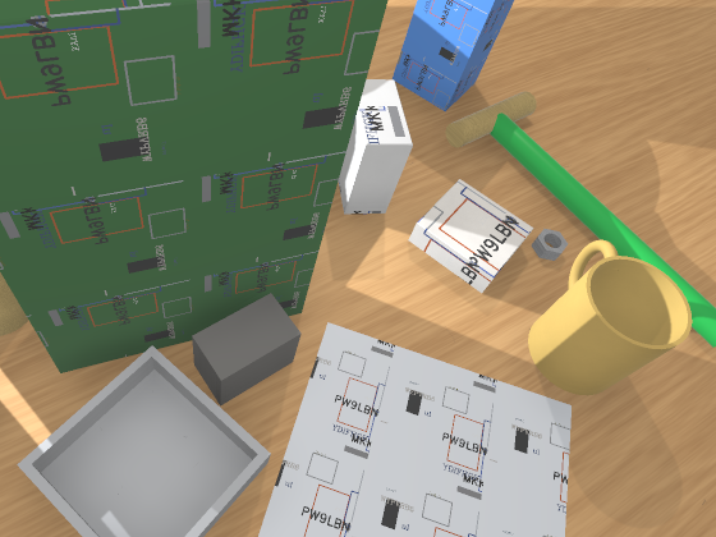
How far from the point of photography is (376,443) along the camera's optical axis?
443mm

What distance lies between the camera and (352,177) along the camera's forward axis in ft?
1.715

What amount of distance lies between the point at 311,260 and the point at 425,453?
172mm

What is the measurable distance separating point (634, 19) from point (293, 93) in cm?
73.9

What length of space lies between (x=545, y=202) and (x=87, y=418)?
0.476 meters

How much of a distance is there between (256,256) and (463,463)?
22.5 centimetres

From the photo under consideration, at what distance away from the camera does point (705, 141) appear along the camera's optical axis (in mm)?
723

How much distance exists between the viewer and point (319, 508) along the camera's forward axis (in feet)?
1.339

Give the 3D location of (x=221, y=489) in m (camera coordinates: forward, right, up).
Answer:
(0.397, -0.096, -0.155)

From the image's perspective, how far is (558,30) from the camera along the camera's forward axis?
79.3cm

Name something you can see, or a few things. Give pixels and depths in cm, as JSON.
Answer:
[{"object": "mug", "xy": [627, 304], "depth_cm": 50.5}, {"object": "tray", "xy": [146, 468], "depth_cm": 39.2}, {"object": "box", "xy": [375, 150], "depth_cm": 48.6}]

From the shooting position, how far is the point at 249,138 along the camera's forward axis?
287 millimetres

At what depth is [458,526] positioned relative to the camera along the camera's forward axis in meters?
0.424

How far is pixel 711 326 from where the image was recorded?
54.7cm

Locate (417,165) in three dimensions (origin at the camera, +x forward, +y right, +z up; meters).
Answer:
(0.610, 0.059, 0.106)
